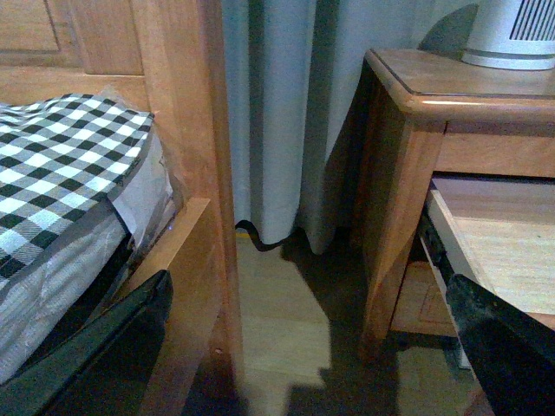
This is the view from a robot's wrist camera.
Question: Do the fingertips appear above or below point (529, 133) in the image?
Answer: below

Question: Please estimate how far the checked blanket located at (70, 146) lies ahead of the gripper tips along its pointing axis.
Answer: 159 millimeters

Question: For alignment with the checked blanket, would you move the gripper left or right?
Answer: left

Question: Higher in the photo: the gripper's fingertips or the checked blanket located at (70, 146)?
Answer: the checked blanket located at (70, 146)

